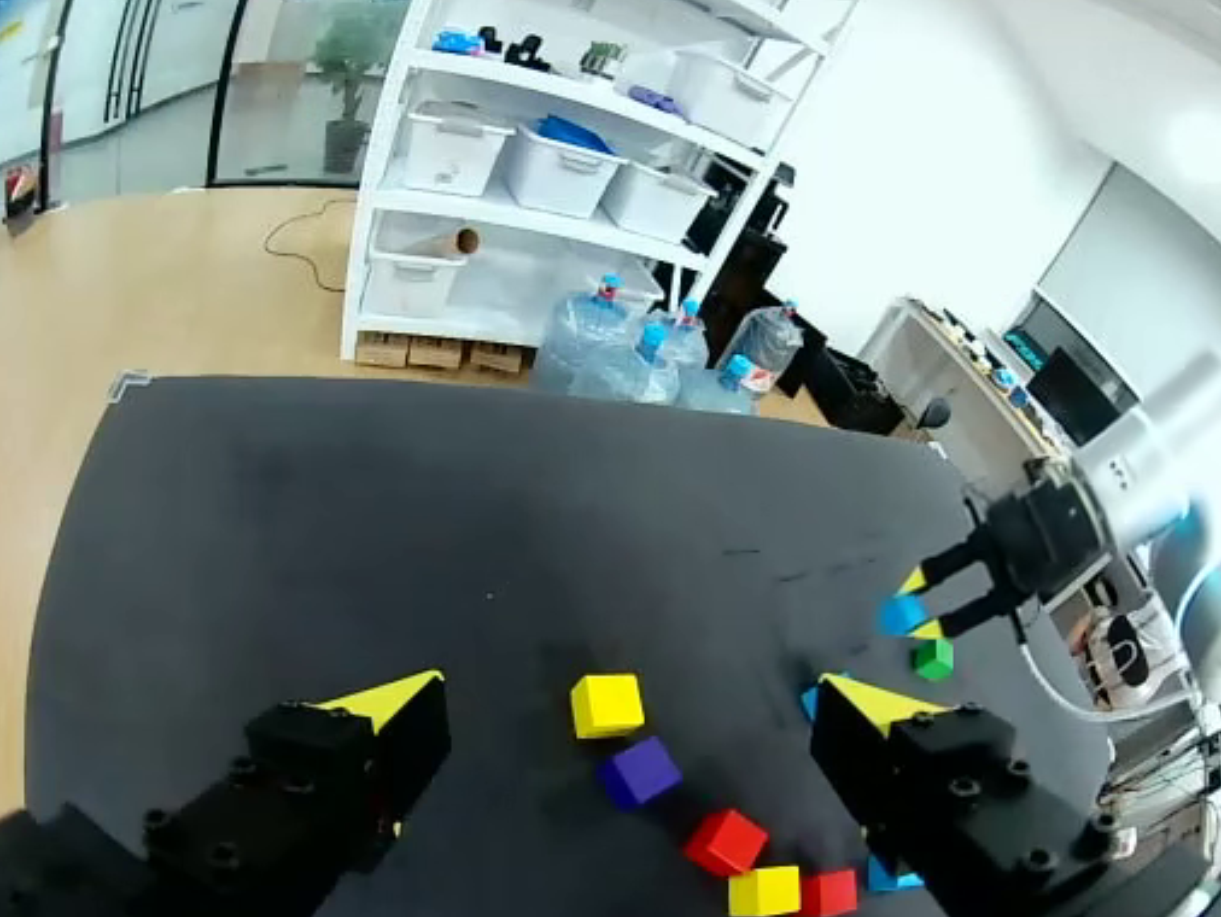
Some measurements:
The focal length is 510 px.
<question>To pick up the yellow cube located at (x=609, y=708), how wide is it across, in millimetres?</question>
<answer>37 mm.</answer>
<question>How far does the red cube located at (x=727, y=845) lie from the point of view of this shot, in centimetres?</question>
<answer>22.4 cm.</answer>
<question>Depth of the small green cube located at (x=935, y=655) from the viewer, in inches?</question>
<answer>15.8 in.</answer>
